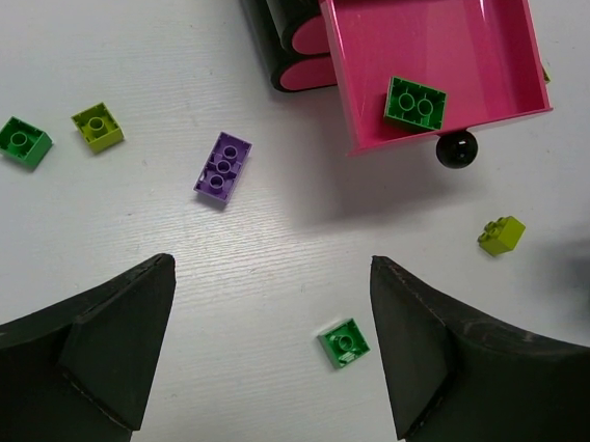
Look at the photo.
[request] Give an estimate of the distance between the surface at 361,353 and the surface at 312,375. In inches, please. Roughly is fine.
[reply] Straight line: 2 inches.
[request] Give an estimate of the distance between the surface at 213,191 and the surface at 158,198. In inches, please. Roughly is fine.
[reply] Straight line: 2 inches.
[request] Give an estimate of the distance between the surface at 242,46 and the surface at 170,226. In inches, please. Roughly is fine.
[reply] Straight line: 8 inches.
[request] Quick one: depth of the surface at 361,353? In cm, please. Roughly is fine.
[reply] About 36 centimetres.
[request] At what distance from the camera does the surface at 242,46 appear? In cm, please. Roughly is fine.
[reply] 44 centimetres.
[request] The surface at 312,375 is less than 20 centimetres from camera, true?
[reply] nope
